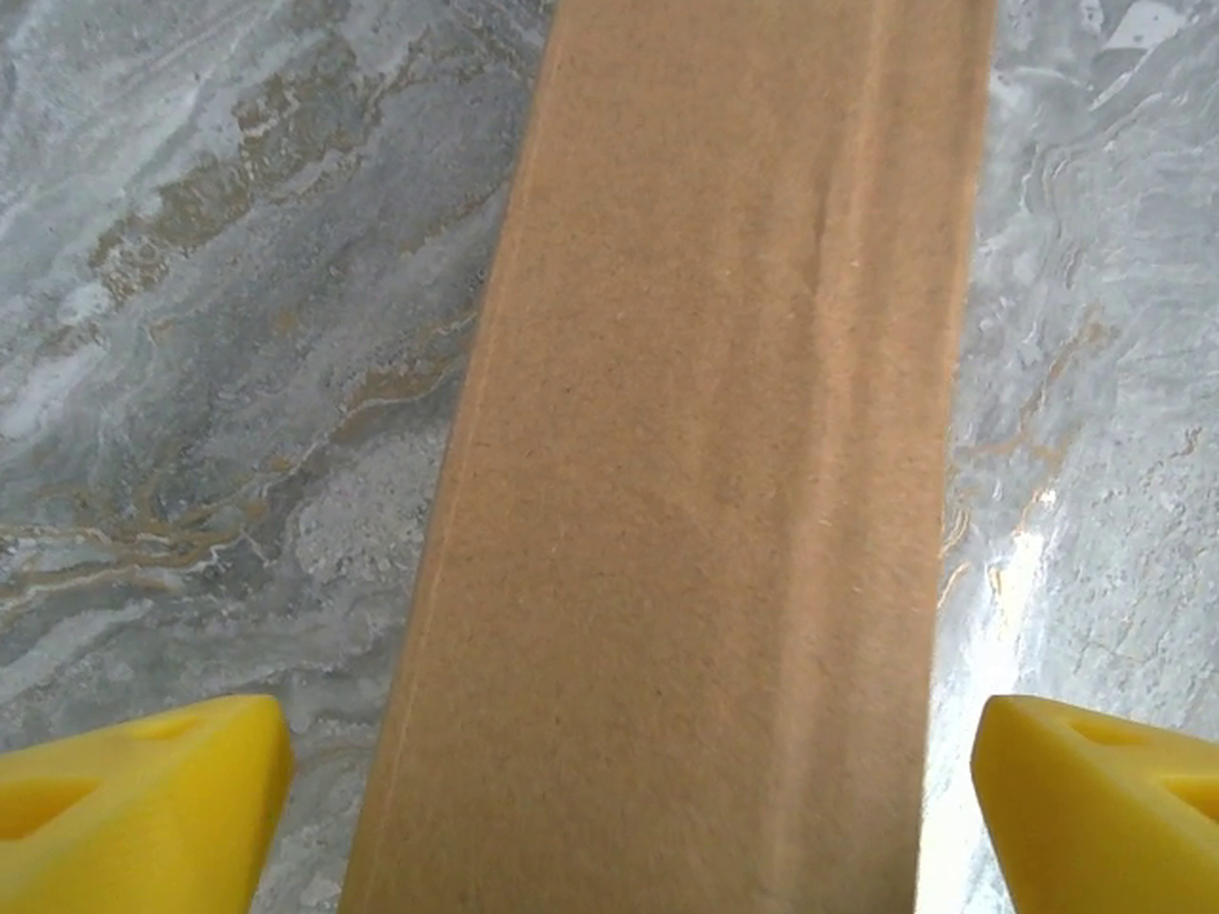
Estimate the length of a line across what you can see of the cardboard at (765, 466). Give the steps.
True size ≈ 5.5 cm
Edges: (452, 438), (942, 482)
Apparent size = √((942 - 452)² + (482 - 438)²) = 492 px
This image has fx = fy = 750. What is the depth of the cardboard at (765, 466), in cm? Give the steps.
Distance = focal length · true size / apparent size = 750 · 5.5 / 492 = 8.4 cm
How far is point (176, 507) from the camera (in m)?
0.23
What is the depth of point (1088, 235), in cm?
26.8
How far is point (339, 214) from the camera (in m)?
0.26
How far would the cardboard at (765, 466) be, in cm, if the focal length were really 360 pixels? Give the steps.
Distance = focal length · true size / apparent size = 360 · 5.5 / 492 = 4.0 cm
